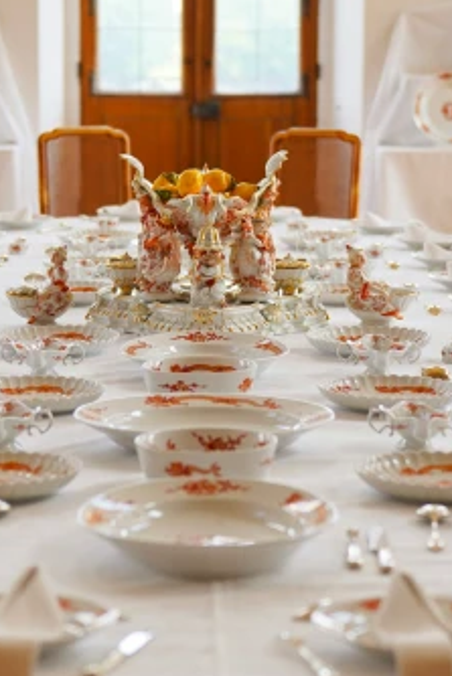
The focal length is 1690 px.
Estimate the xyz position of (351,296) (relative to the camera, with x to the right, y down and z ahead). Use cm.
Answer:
(26, -8, 345)

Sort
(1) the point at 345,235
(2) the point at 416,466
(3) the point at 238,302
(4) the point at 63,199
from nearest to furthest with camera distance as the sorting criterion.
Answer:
1. (2) the point at 416,466
2. (3) the point at 238,302
3. (1) the point at 345,235
4. (4) the point at 63,199

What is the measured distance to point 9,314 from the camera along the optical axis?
3.56 m

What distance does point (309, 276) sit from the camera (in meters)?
4.03

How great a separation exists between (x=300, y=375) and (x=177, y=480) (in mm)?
957

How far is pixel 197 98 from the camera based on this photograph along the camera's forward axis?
28.4 feet

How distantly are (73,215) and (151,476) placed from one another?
3854 mm

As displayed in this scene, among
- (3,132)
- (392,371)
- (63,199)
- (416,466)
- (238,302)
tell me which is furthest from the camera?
(3,132)

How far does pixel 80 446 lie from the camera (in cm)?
237

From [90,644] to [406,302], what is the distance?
2068 millimetres

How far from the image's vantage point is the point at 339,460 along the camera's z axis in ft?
7.54

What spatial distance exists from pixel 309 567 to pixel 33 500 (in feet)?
1.38

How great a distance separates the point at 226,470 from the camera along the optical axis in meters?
2.06

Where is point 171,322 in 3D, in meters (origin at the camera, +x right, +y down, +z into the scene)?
(-0.11, -0.03, 3.28)

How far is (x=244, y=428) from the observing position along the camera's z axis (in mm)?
2201

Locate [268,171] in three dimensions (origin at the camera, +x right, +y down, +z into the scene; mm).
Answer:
(94, -368, 3721)

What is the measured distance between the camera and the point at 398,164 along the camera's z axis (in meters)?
7.32

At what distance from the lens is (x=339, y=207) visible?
599cm

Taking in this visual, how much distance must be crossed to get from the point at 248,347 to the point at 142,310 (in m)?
0.45

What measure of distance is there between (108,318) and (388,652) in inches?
73.8

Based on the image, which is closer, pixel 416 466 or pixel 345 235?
pixel 416 466

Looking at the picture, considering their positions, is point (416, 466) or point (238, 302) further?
point (238, 302)

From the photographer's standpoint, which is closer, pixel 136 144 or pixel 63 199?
pixel 63 199
